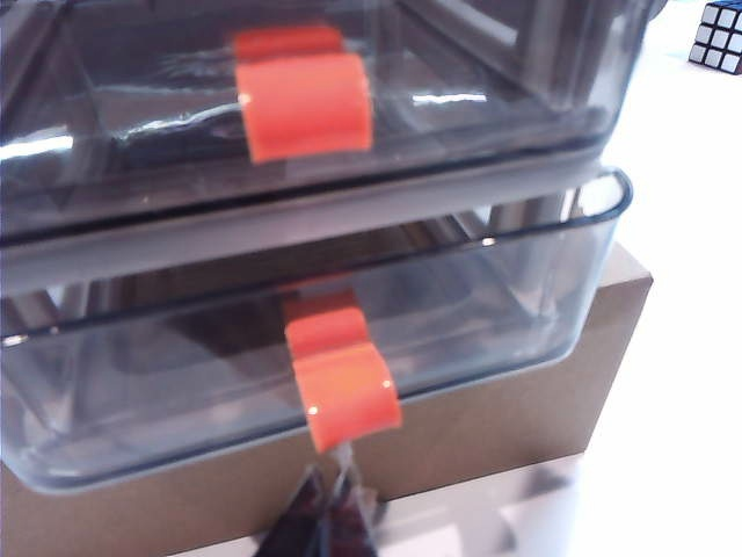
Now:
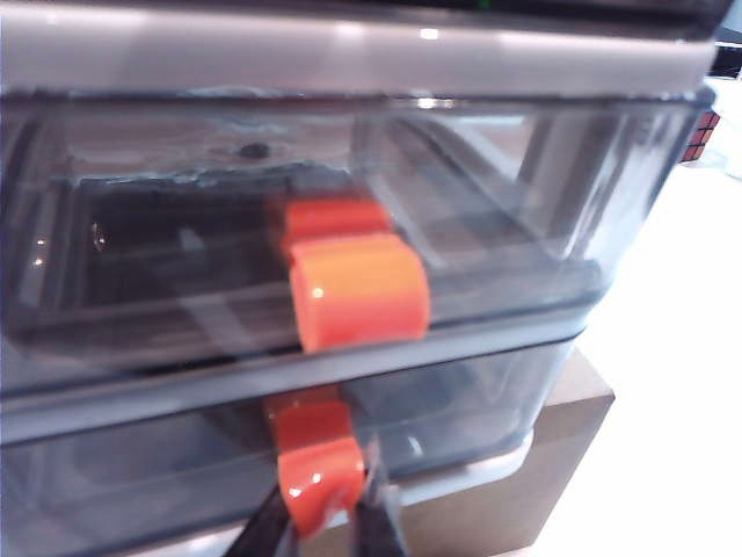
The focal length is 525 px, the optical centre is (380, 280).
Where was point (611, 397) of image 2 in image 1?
[649, 280]
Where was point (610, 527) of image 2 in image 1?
[668, 432]
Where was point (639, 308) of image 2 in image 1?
[702, 221]
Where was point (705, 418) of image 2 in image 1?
out of view
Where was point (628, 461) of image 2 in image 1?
[689, 369]
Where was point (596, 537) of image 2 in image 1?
[653, 443]
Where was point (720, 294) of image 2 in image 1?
out of view
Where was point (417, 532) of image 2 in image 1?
[458, 433]
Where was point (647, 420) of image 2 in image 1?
[710, 329]
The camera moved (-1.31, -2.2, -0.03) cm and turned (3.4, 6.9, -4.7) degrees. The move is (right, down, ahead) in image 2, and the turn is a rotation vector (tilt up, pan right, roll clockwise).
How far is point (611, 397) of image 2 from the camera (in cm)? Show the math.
Same point in image 1: (649, 280)
Lens distortion: small
With the camera's turn undone = (649, 280) rotated by (-3.4, -6.9, 4.7) degrees = (572, 329)
Parallax in y = 329 - 397 = -68 px
Pixels from centre = 329 - 280 = 49 px
Depth = (focal length * move down - pixels from centre * move ahead) / parallax = (525 * (-2.2) - 49 * (-0.03)) / (-68) = (-1155 - (-1.47)) / (-68) = -1153.53 / (-68) = 17.0 cm
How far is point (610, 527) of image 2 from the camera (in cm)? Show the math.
Same point in image 1: (668, 432)
Lens distortion: small
With the camera's turn undone = (668, 432) rotated by (-3.4, -6.9, 4.7) degrees = (581, 477)
Parallax in y = 477 - 527 = -50 px
Pixels from centre = 477 - 280 = 197 px
Depth = (focal length * move down - pixels from centre * move ahead) / parallax = (525 * (-2.2) - 197 * (-0.03)) / (-50) = (-1155 - (-5.91)) / (-50) = -1149.09 / (-50) = 23.0 cm
